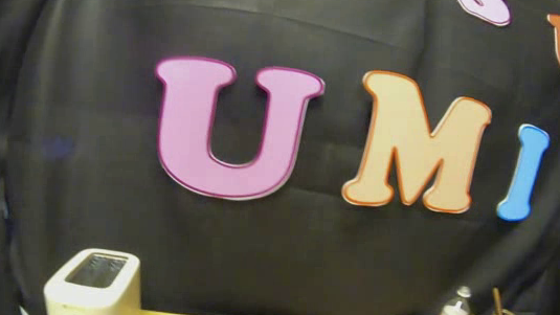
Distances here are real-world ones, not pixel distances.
distance from point <403, 179> to point <135, 17> ... 65.1 centimetres
depth reading for point <178, 223> ... 62.0 centimetres
depth at point <424, 2> ... 63.3 centimetres
depth of point <201, 138> ... 60.6 centimetres
